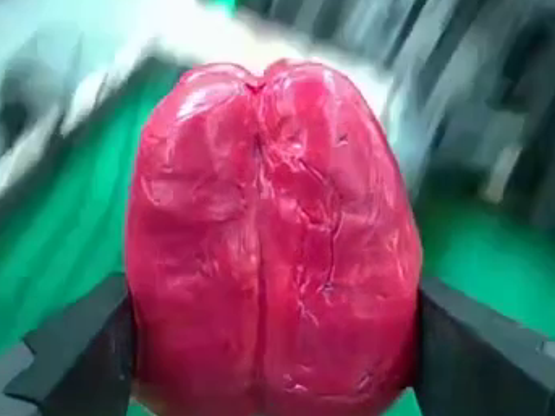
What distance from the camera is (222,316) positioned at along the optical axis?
0.088 m

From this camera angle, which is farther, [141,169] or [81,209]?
[81,209]

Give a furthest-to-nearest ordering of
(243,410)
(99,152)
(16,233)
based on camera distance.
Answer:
(99,152) > (16,233) > (243,410)

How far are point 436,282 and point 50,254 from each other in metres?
0.388

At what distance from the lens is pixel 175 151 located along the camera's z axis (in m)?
0.088

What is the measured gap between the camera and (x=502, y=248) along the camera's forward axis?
1.972 ft

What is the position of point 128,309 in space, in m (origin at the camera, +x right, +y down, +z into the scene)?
(-0.027, 0.018, 0.091)

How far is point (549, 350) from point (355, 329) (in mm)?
27

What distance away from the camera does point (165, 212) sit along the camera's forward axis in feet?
0.287

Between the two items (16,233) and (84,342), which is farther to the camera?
(16,233)

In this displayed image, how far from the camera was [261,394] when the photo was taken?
9.2 cm

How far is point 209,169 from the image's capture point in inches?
3.46

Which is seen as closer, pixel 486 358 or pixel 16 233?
pixel 486 358

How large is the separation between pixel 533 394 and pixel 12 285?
402mm

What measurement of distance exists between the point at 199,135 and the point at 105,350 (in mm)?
38

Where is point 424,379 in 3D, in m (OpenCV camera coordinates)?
(0.025, 0.030, 0.093)

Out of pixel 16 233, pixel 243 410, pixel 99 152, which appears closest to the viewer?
pixel 243 410

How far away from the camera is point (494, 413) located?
7.5cm

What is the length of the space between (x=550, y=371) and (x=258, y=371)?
0.144 feet

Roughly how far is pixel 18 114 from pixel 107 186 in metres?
0.123

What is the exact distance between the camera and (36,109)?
1.718ft

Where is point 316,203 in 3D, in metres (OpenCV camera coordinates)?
(0.006, -0.001, 0.089)

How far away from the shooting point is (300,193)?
0.090 meters
